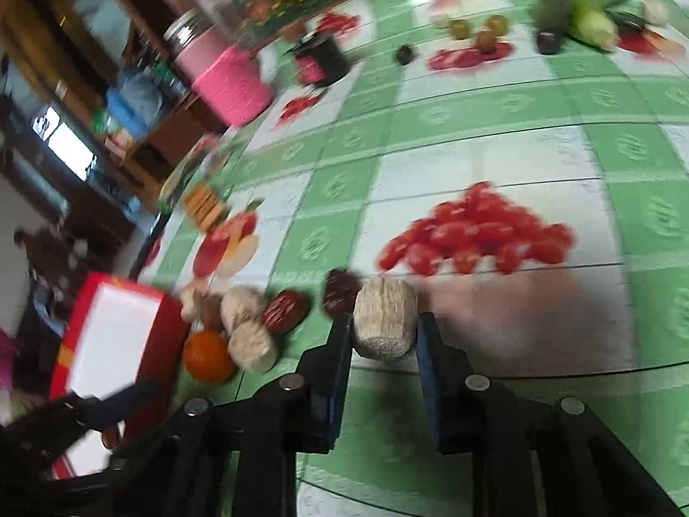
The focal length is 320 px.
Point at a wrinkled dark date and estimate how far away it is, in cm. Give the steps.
Position in the image: (289, 307)
Edge pixels: (272, 299), (297, 325)
Size in the image = √((297 - 272)² + (325 - 299)²) = 36 px
True size ≈ 1.9 cm
Depth = focal length × true size / size in the image = 320 × 1.9 / 36 = 16.9 cm
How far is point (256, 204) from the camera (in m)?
0.253
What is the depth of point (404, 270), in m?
0.153
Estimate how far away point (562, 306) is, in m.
0.112
